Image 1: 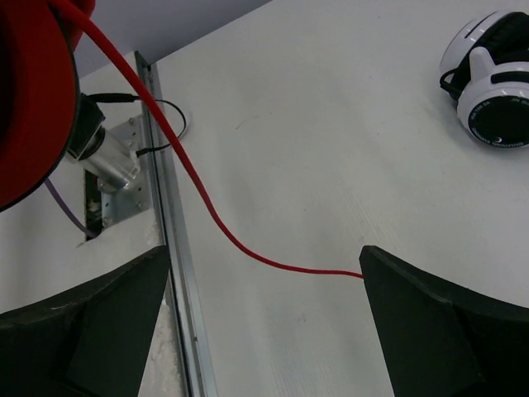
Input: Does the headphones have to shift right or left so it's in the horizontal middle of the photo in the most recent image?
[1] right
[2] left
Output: [2] left
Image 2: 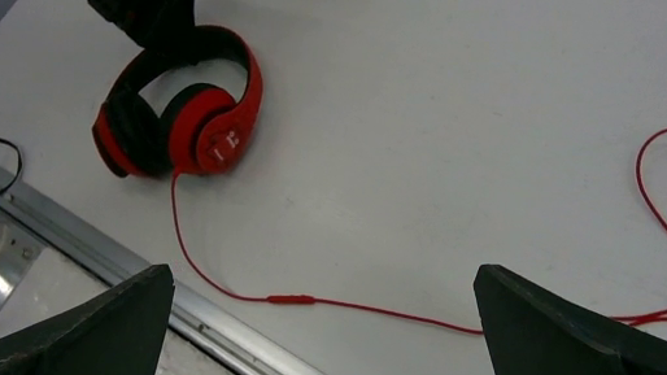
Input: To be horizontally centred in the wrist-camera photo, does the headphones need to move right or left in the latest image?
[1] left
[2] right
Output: [2] right
